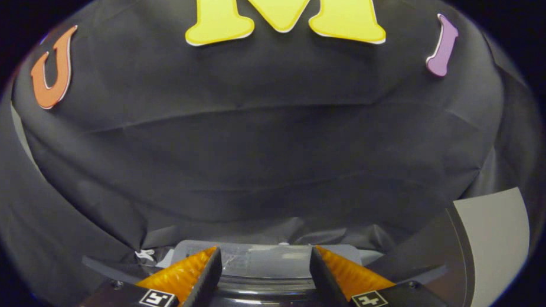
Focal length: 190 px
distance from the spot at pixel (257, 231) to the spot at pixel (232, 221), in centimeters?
14.9cm
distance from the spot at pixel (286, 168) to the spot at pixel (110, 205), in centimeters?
74.2cm
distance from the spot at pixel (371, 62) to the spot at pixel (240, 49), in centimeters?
26.0cm
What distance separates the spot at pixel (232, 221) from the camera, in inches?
26.9in
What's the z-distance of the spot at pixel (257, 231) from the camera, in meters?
0.762m
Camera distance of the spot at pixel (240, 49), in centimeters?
29.0cm
